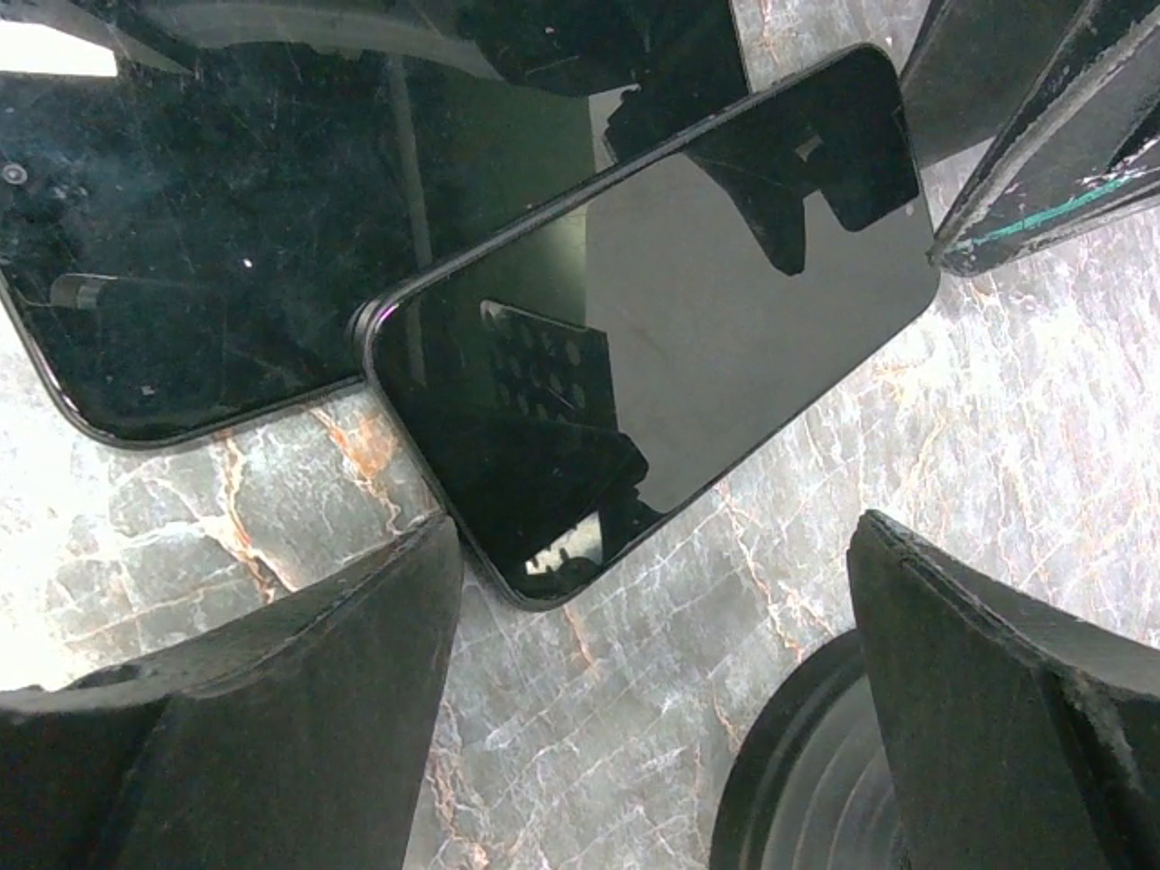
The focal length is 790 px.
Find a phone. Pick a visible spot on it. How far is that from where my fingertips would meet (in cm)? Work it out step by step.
Where the fingertips would meet: pixel (653, 526), depth ≈ 15.0 cm
Phone: pixel (609, 348), depth ≈ 15.7 cm
Forward = object depth − fingertip depth = 15.7 − 15.0 = 0.7 cm
Right of the fingertips ≈ -0.9 cm
Down from the fingertips ≈ -3.4 cm
Total distance = √(forward² + right² + down²) = √(0.7² + (-0.9)² + (-3.4)²) = 3.6 cm
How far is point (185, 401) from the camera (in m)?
0.123
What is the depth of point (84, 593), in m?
0.123
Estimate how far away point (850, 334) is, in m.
0.197
